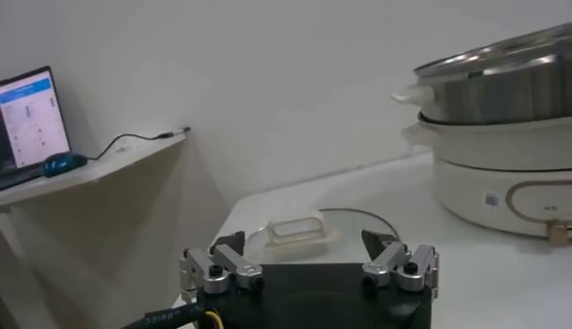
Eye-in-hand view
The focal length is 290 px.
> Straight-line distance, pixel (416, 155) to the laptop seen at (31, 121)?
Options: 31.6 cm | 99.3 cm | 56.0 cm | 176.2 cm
99.3 cm
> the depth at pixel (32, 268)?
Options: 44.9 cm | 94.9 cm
94.9 cm
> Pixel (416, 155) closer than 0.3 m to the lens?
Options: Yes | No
No
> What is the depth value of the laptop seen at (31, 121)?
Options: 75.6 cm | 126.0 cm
75.6 cm
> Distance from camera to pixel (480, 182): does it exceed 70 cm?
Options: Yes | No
No
